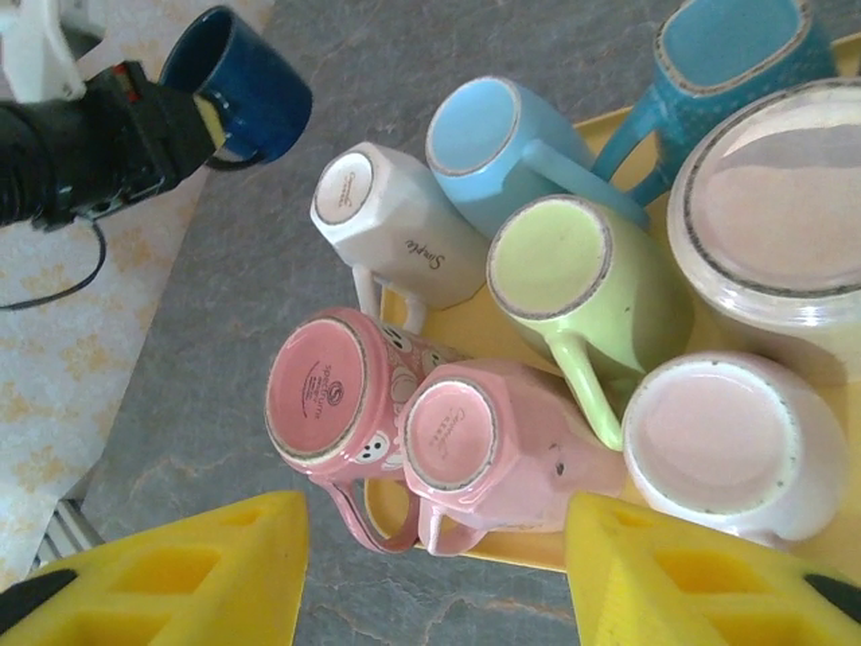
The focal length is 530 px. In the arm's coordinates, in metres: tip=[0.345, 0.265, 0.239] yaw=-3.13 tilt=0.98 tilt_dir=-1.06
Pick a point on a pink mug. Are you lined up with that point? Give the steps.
Pink mug: at (345, 373)
Spot straight below the gripper: (692, 516)
Offset right in the picture ≈ -0.125 m
Offset up in the picture ≈ 0.066 m
Picture right, in the arm's axes = (cos(yaw), sin(yaw)) = (cos(-3.13), sin(-3.13)) = (-1.000, -0.012)
Picture up, in the arm's axes = (-sin(yaw), cos(yaw)) = (0.012, -1.000)
Move = offset right × picture right + offset up × picture up = -0.125 × (-1.000, -0.012) + 0.066 × (0.012, -1.000) = (0.126, -0.065) m
Target = tip + move = (0.345, 0.265) + (0.126, -0.065) = (0.471, 0.200) m
Length of the move = √(0.126² + (-0.065)²) = 0.142 m
Lined up (within 0.02 m)? 0.142 ≥ 0.02, so no
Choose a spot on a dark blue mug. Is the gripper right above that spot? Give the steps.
Dark blue mug: at (222, 61)
Spot straight below the gripper: (692, 516)
Offset right in the picture ≈ -0.208 m
Offset up in the picture ≈ 0.280 m
Picture right, in the arm's axes = (cos(yaw), sin(yaw)) = (cos(-3.13), sin(-3.13)) = (-1.000, -0.012)
Picture up, in the arm's axes = (-sin(yaw), cos(yaw)) = (0.012, -1.000)
Move = offset right × picture right + offset up × picture up = -0.208 × (-1.000, -0.012) + 0.280 × (0.012, -1.000) = (0.211, -0.278) m
Target = tip + move = (0.345, 0.265) + (0.211, -0.278) = (0.556, -0.013) m
Length of the move = √(0.211² + (-0.278)²) = 0.349 m
Lined up (within 0.02 m)? 0.349 ≥ 0.02, so no
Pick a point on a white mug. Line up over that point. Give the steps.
White mug: at (381, 209)
Spot straight below the gripper: (692, 516)
Offset right in the picture ≈ -0.110 m
Offset up in the picture ≈ 0.157 m
Picture right, in the arm's axes = (cos(yaw), sin(yaw)) = (cos(-3.13), sin(-3.13)) = (-1.000, -0.012)
Picture up, in the arm's axes = (-sin(yaw), cos(yaw)) = (0.012, -1.000)
Move = offset right × picture right + offset up × picture up = -0.110 × (-1.000, -0.012) + 0.157 × (0.012, -1.000) = (0.112, -0.156) m
Target = tip + move = (0.345, 0.265) + (0.112, -0.156) = (0.457, 0.109) m
Length of the move = √(0.112² + (-0.156)²) = 0.192 m
Already lined up (within 0.02 m)? 0.192 ≥ 0.02, so no
